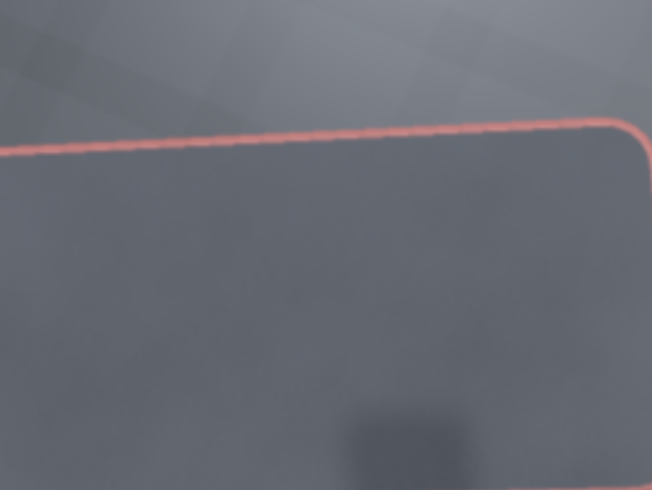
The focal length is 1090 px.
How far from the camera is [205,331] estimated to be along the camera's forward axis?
0.212 metres

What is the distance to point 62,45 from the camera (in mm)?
234

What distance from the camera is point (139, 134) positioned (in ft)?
0.752

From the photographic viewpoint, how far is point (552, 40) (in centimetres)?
22.7
